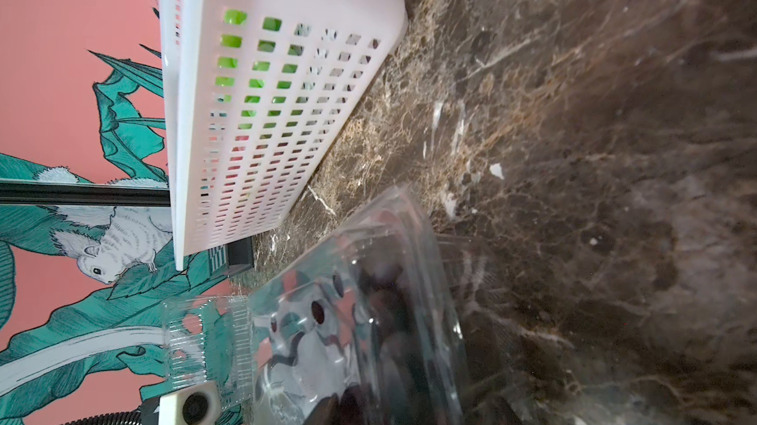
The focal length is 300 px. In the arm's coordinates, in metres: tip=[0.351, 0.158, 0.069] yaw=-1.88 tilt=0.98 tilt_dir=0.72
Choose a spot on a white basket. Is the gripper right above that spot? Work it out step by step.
White basket: pixel (279, 68)
Spot straight below the gripper: (409, 410)
Offset right in the image ≈ -0.082 m
Offset up in the image ≈ 0.127 m
Image right, in the arm's axes = (cos(yaw), sin(yaw)) = (cos(-1.88), sin(-1.88)) = (-0.304, -0.953)
Image up, in the arm's axes = (-sin(yaw), cos(yaw)) = (0.953, -0.304)
Move = offset right × image right + offset up × image up = -0.082 × (-0.304, -0.953) + 0.127 × (0.953, -0.304) = (0.146, 0.040) m
New position = tip + move = (0.351, 0.158) + (0.146, 0.040) = (0.497, 0.198) m
Length of the move = √(0.146² + 0.040²) = 0.151 m
Lined up (within 0.02 m)? 0.151 ≥ 0.02, so no
